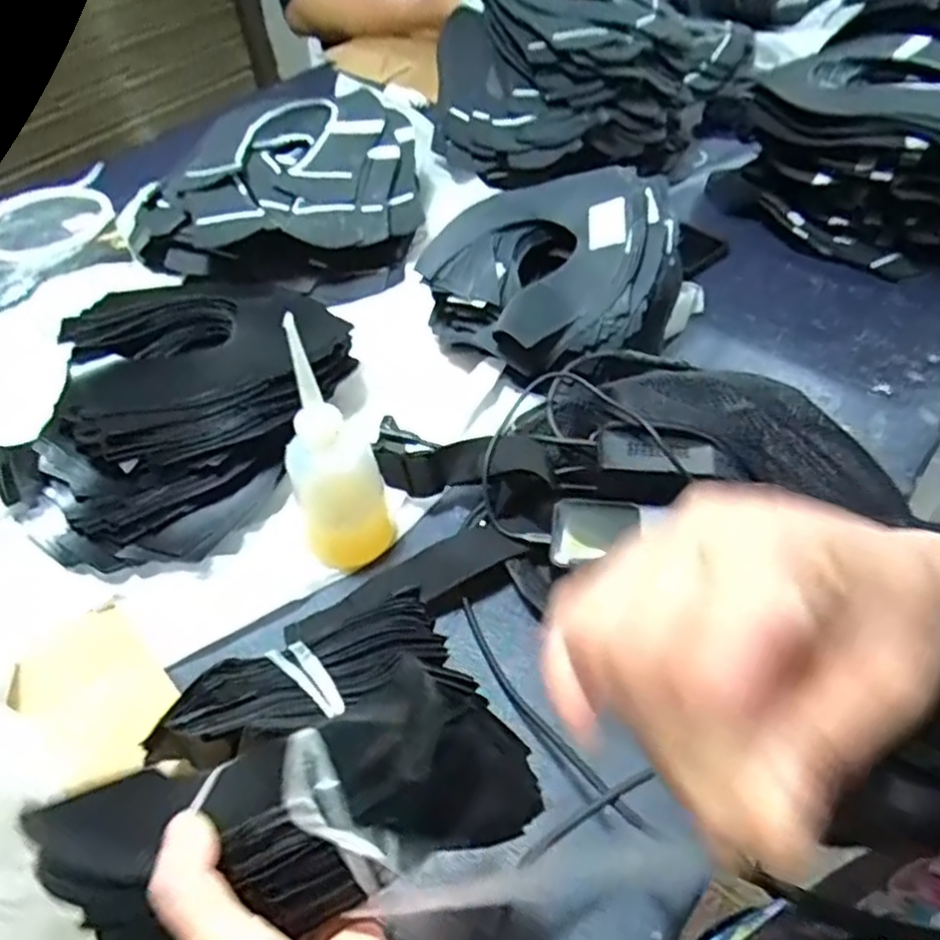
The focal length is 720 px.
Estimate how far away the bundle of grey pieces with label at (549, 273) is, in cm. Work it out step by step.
Opposite edges: (415, 269), (682, 269)
Actual span ~ 24.1 cm
Apparent span = 682 - 415 = 267 px
Distance from the camera = focal length * actual span / apparent span = 720 * 24.1 / 267 = 65.0 cm
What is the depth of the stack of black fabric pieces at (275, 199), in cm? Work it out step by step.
Opposite edges: (134, 201), (422, 201)
Actual span ~ 31.3 cm
Apparent span = 422 - 134 = 288 px
Distance from the camera = focal length * actual span / apparent span = 720 * 31.3 / 288 = 78.2 cm
